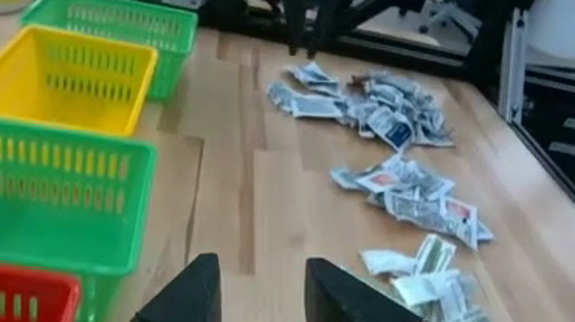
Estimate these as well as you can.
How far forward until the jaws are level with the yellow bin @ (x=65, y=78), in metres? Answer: Approx. 0.350 metres
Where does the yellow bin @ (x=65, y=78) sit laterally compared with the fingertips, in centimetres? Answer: Left by 14.9 centimetres
